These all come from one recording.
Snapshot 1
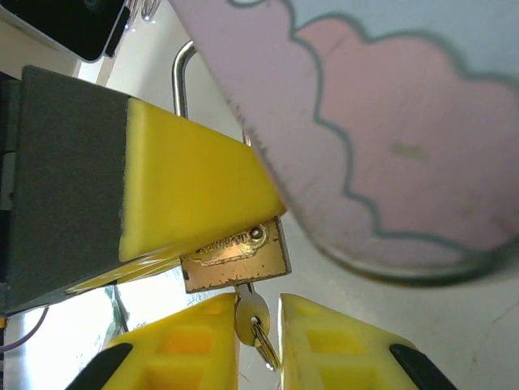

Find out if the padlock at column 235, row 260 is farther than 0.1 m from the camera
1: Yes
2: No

2

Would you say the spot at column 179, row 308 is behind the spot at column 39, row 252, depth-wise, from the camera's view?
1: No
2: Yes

2

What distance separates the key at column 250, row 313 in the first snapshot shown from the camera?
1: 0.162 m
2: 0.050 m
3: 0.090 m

3

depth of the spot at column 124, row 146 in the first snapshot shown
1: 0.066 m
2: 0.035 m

1

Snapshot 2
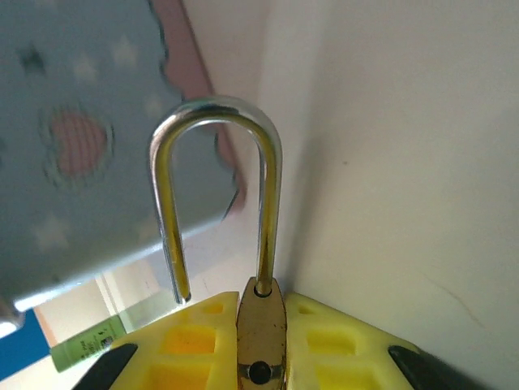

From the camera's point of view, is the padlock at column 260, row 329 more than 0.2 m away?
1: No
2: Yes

1

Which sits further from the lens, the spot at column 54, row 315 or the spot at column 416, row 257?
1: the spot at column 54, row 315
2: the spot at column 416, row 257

1

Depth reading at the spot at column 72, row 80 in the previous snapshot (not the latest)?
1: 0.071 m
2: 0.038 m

1

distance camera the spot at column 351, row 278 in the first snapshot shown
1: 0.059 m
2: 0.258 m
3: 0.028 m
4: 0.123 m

4

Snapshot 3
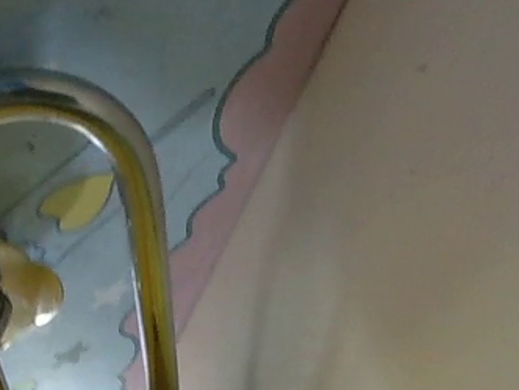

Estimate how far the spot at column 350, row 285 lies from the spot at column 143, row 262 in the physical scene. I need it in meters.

0.027 m.

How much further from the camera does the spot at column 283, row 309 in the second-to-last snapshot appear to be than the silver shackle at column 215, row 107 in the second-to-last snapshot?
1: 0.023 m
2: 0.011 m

1

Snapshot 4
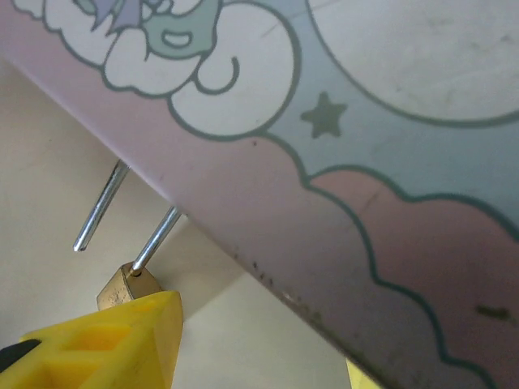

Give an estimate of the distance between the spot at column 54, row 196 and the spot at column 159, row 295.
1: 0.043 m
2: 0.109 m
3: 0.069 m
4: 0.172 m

2

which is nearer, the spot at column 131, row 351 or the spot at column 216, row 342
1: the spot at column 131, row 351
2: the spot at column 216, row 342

1

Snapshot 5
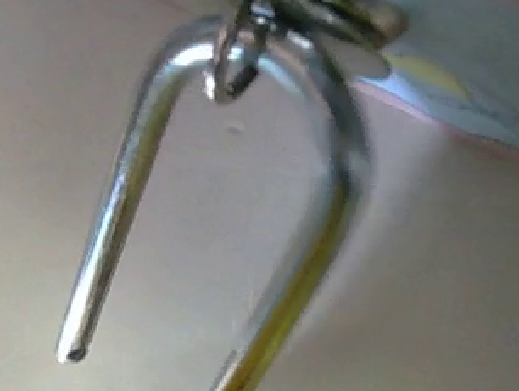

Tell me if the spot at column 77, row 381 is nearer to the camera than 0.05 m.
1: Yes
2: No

2

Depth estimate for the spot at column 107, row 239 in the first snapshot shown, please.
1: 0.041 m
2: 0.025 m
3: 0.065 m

3

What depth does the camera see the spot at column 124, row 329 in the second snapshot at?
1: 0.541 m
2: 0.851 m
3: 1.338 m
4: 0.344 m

1

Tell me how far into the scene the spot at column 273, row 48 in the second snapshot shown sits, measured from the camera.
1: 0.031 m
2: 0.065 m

2

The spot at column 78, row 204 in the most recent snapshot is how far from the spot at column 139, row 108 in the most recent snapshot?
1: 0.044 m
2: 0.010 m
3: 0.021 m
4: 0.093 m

3

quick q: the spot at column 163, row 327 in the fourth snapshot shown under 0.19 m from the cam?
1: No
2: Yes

2

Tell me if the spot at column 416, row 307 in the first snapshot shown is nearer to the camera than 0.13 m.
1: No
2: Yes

2

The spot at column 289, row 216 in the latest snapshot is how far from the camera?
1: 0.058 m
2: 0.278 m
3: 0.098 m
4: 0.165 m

3

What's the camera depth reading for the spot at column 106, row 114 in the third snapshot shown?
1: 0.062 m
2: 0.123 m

1

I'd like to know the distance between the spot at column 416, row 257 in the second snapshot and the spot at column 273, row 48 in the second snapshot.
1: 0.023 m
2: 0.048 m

2

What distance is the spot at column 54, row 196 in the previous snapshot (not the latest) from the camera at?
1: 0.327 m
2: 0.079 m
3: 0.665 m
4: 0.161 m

4

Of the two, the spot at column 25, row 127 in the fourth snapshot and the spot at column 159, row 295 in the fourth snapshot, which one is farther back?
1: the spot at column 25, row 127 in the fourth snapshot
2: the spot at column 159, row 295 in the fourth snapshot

1

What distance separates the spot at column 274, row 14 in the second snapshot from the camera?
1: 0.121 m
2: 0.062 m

2

